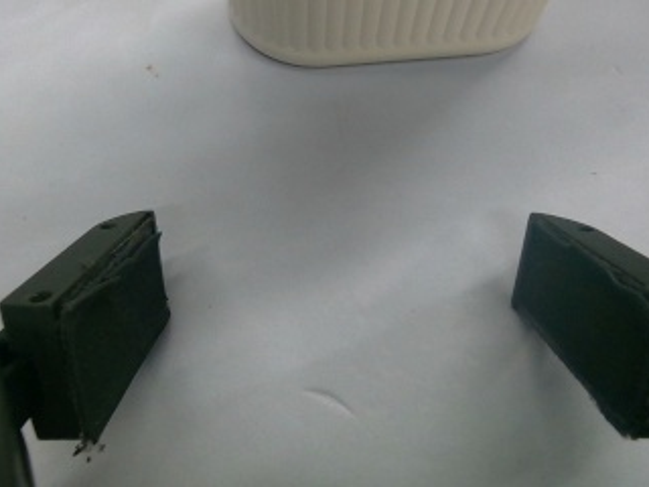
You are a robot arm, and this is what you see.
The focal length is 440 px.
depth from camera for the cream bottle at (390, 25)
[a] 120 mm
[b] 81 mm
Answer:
a
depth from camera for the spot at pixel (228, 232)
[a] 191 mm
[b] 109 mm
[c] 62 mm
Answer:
b
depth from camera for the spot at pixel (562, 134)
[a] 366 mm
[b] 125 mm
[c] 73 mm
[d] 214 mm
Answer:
b
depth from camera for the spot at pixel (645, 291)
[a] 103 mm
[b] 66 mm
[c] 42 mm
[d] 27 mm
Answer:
b
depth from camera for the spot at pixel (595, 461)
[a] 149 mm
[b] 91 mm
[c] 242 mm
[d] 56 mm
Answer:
b
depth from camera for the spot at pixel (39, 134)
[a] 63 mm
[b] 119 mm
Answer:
b
